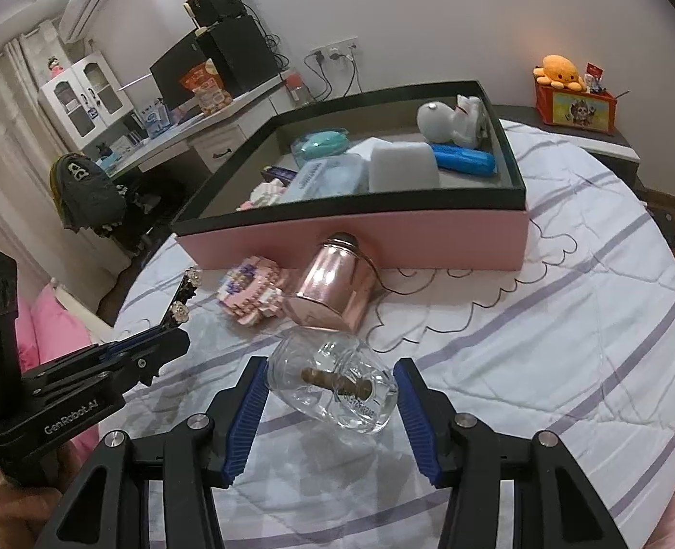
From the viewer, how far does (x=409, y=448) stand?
11.9 centimetres

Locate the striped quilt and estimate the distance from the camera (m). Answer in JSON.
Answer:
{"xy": [552, 346], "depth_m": 0.123}

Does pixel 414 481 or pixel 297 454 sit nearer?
pixel 414 481

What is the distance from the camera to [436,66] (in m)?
0.998

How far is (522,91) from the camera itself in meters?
0.905

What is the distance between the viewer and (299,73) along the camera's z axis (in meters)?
1.225

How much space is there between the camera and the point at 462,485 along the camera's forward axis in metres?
0.049

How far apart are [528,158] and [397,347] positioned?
221 millimetres

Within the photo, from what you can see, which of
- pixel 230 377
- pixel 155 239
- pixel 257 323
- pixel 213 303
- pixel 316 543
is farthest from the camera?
pixel 155 239

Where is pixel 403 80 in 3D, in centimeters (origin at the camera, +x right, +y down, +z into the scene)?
(30.1, -87.8, 111.0)

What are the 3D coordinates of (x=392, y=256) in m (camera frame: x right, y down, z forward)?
(0.035, -0.012, 0.187)

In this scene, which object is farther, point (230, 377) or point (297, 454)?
point (230, 377)

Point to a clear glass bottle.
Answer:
(335,390)

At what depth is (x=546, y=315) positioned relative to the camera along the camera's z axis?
13.5 cm

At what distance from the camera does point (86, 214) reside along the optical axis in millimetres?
1176

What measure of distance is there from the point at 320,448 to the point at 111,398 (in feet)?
0.355

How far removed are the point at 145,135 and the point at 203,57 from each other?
4.491ft

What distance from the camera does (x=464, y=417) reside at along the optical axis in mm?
72

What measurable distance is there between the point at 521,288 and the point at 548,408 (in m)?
0.073
